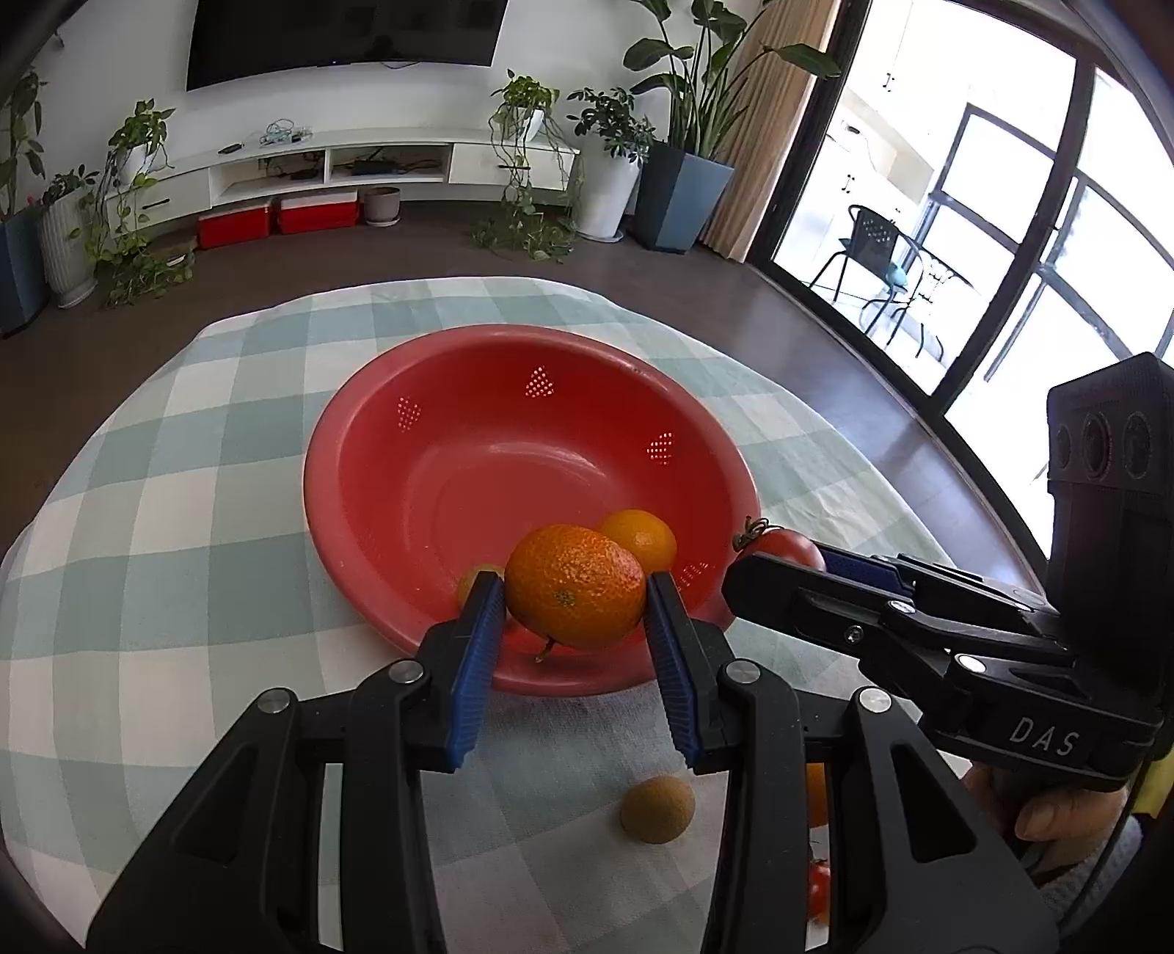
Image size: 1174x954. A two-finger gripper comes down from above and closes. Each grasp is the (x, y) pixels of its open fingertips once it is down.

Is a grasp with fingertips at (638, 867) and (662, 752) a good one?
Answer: Yes

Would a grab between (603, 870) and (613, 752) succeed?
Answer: No

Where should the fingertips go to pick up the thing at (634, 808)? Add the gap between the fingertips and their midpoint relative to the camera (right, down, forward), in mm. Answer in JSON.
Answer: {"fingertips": [[650, 753], [650, 867]], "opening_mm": 51, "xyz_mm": [31, 133, 139]}

